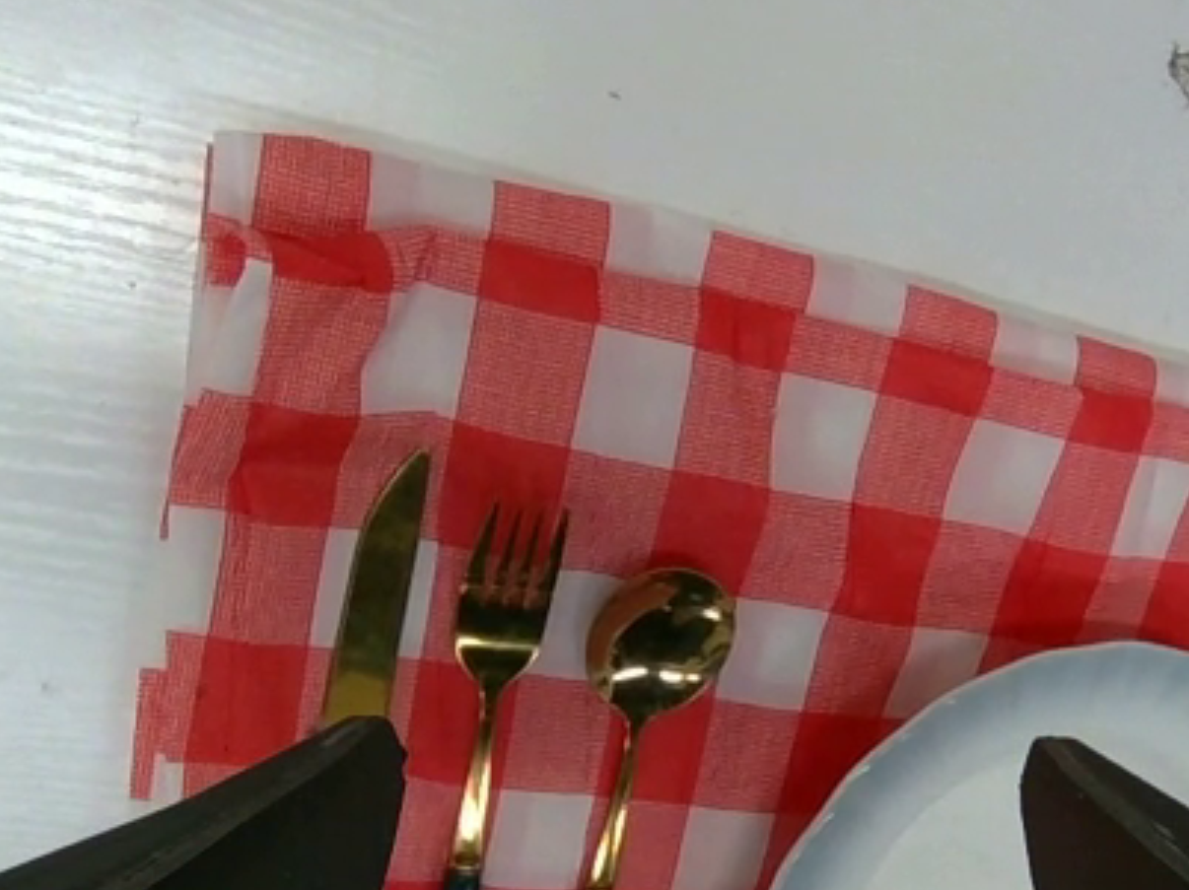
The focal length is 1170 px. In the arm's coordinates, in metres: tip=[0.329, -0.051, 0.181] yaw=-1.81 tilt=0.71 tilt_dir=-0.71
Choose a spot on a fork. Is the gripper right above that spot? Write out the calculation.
Fork: pixel (504, 601)
Where the gripper would land: (500, 528)
Offset right in the image ≈ 0.000 m
Offset up in the image ≈ -0.020 m
Image right, in the arm's axes = (cos(yaw), sin(yaw)) = (cos(-1.81), sin(-1.81)) = (-0.237, -0.972)
Image up, in the arm's axes = (-sin(yaw), cos(yaw)) = (0.972, -0.237)
Move = offset right × image right + offset up × image up = 0.000 × (-0.237, -0.972) + (-0.020) × (0.972, -0.237) = (-0.019, 0.005) m
Target = tip + move = (0.329, -0.051) + (-0.019, 0.005) = (0.310, -0.046) m
Length of the move = √((-0.019)² + 0.005²) = 0.01965 m
Lined up (within 0.02 m)? 0.01965 < 0.02, so yes
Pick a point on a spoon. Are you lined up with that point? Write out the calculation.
Spoon: pixel (664, 631)
Where the gripper would land: (500, 528)
Offset right in the image ≈ 0.037 m
Offset up in the image ≈ -0.027 m
Image right, in the arm's axes = (cos(yaw), sin(yaw)) = (cos(-1.81), sin(-1.81)) = (-0.237, -0.972)
Image up, in the arm's axes = (-sin(yaw), cos(yaw)) = (0.972, -0.237)
Move = offset right × image right + offset up × image up = 0.037 × (-0.237, -0.972) + (-0.027) × (0.972, -0.237) = (-0.035, -0.030) m
Target = tip + move = (0.329, -0.051) + (-0.035, -0.030) = (0.294, -0.081) m
Length of the move = √((-0.035)² + (-0.030)²) = 0.046 m
Lined up (within 0.02 m)? 0.046 ≥ 0.02, so no
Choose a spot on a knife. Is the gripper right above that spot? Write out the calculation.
Knife: pixel (391, 527)
Where the gripper would land: (500, 528)
Offset right in the image ≈ -0.026 m
Offset up in the image ≈ 0.001 m
Image right, in the arm's axes = (cos(yaw), sin(yaw)) = (cos(-1.81), sin(-1.81)) = (-0.237, -0.972)
Image up, in the arm's axes = (-sin(yaw), cos(yaw)) = (0.972, -0.237)
Move = offset right × image right + offset up × image up = -0.026 × (-0.237, -0.972) + 0.001 × (0.972, -0.237) = (0.007, 0.025) m
Target = tip + move = (0.329, -0.051) + (0.007, 0.025) = (0.336, -0.026) m
Length of the move = √(0.007² + 0.025²) = 0.026 m
Lined up (within 0.02 m)? 0.026 ≥ 0.02, so no
